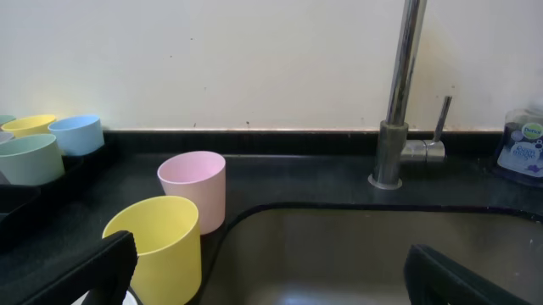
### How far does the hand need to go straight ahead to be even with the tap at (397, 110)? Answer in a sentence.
It's 256 mm.

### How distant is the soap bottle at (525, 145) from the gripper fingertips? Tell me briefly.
403 mm, roughly.

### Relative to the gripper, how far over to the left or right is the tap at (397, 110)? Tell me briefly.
Roughly 138 mm right.

